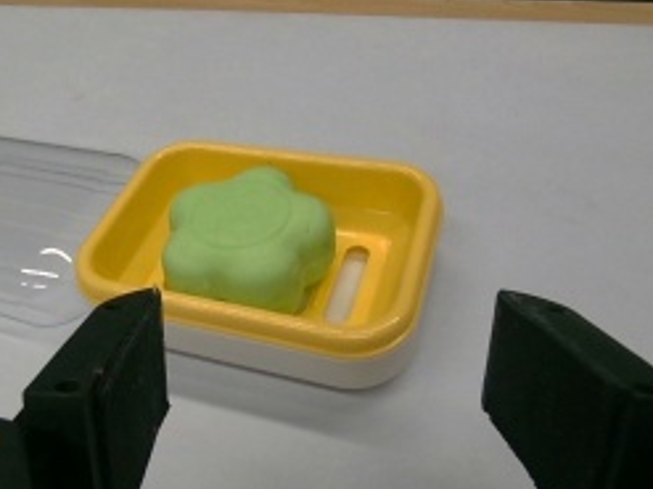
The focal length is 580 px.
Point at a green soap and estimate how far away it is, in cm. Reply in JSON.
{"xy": [247, 252], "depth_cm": 19.7}
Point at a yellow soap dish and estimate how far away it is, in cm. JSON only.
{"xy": [337, 344], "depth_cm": 18.4}
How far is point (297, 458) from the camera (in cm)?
19.6
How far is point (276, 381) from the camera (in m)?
0.22
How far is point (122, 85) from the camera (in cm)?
36.7
